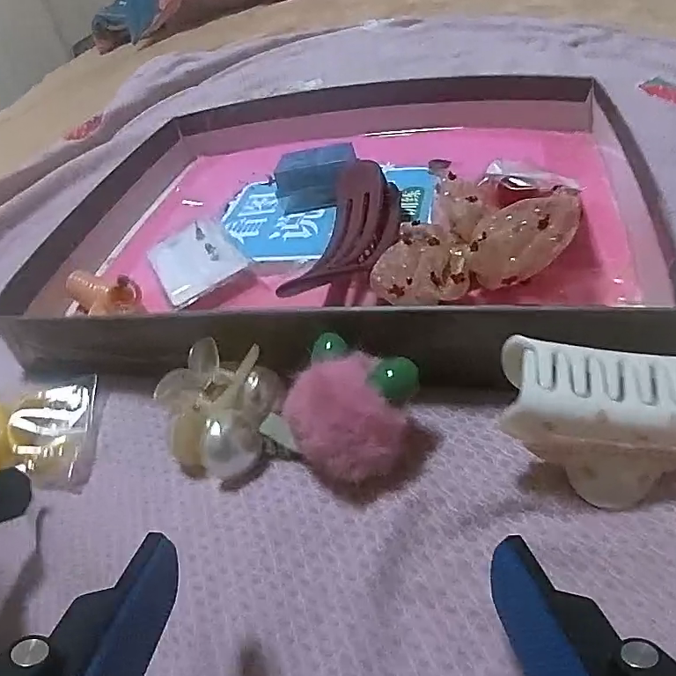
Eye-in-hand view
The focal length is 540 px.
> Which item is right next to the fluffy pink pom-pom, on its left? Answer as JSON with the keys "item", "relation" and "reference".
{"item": "pearl and clear petal hair accessory", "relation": "left of", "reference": "fluffy pink pom-pom"}
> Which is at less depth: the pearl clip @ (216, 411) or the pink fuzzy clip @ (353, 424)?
pink fuzzy clip
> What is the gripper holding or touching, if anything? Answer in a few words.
Nothing, its jaws are open
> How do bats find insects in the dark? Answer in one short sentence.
Many bats make high-pitched calls and listen for the echoes.
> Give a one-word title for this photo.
Accessories
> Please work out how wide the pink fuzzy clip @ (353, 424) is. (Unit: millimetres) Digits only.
38
